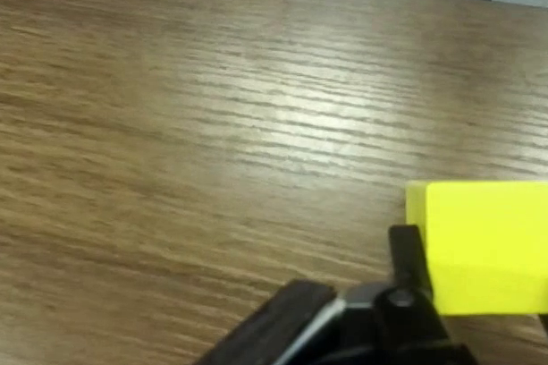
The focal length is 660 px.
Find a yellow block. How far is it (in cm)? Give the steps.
Position in the image: (485, 220)
Edges: (482, 182), (482, 313)
Apparent span = 313 − 182 = 131 px
Real span ≈ 3.1 cm
Distance = focal length × real span ÷ apparent span = 660 × 3.1 ÷ 131 = 15.6 cm
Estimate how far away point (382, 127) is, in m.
0.24
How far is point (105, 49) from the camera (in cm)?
25.4
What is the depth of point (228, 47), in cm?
24.8
